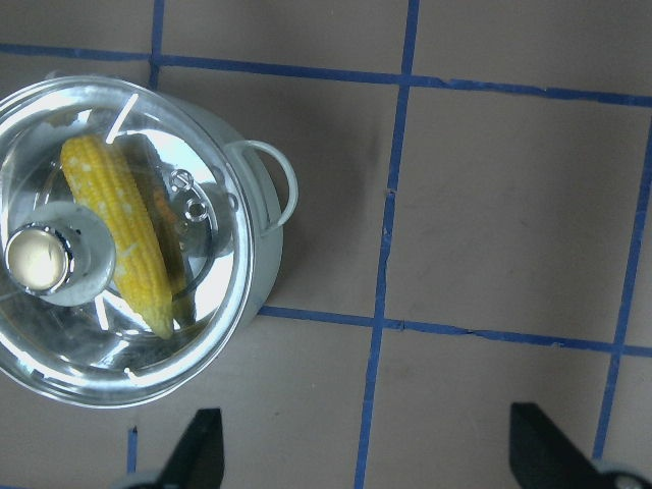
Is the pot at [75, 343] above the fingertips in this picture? Yes.
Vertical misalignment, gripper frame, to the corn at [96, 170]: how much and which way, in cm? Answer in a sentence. In the tool frame, the up-or-down offset from the tool line to the corn at [96, 170] is 9.2 cm up.
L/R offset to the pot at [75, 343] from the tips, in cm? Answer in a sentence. To line the gripper up with the pot at [75, 343], it needs to move 22.4 cm left.
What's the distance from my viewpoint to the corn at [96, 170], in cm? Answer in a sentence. The distance from the camera to the corn at [96, 170] is 37.9 cm.
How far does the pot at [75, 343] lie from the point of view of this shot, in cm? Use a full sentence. The distance between the camera and the pot at [75, 343] comes out to 39.6 cm.
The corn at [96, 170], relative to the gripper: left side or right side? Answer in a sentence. Compared with the jaws, the corn at [96, 170] is off to the left.
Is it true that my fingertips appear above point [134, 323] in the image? No.
